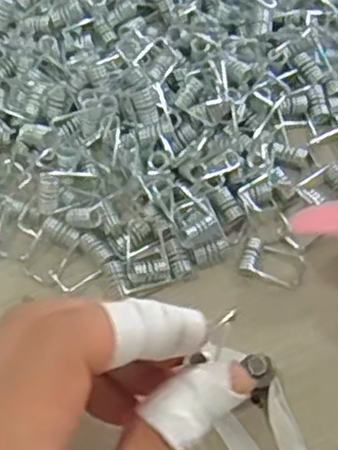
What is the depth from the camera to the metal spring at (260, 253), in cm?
25.6
